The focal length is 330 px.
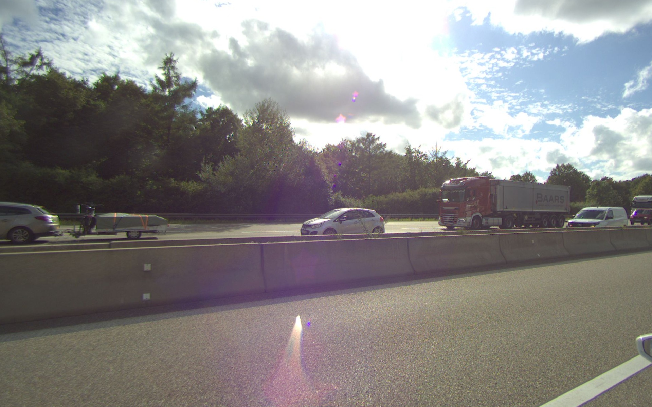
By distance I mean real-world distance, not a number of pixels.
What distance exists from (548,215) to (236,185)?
1134 inches

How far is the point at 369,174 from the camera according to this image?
64.8 metres

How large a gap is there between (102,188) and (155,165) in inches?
416

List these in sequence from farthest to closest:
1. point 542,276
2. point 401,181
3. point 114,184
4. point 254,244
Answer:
point 401,181 → point 114,184 → point 542,276 → point 254,244

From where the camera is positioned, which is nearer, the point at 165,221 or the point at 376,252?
the point at 376,252

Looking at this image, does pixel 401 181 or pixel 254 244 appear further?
pixel 401 181

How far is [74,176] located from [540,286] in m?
33.2

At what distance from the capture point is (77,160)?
35955 mm

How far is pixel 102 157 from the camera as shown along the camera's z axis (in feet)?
122

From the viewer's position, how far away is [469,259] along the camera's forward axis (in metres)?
8.67

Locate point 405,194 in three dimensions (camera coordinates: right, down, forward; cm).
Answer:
(1068, -148, 4620)

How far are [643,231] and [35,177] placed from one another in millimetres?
38398

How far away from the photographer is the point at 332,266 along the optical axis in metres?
6.70

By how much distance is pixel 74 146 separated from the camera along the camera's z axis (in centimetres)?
3563

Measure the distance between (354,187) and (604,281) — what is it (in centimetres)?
5623

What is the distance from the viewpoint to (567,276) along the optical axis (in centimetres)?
728

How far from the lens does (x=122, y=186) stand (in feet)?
96.6

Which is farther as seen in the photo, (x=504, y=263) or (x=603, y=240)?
(x=603, y=240)

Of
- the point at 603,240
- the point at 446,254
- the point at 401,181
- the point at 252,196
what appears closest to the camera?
the point at 446,254

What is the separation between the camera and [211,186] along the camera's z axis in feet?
112

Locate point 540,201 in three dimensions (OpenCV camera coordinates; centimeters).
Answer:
(1823, -35, 2877)

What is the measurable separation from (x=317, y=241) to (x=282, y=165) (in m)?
29.8

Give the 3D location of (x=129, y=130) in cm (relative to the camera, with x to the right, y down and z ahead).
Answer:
(-2217, -811, 3716)
